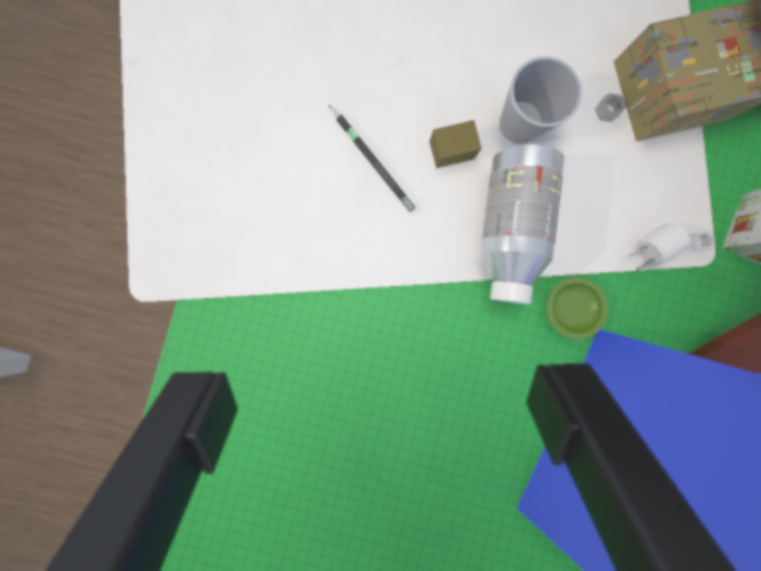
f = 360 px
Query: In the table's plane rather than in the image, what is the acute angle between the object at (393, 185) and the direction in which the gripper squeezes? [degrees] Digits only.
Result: 53
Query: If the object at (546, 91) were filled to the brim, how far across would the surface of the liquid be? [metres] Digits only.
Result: 0.049
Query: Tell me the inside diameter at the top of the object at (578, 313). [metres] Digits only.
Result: 0.042
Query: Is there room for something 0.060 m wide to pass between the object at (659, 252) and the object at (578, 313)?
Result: No.
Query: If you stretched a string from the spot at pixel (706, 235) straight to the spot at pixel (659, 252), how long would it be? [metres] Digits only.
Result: 0.059
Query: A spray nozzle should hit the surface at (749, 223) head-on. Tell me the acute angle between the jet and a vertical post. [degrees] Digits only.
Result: 90
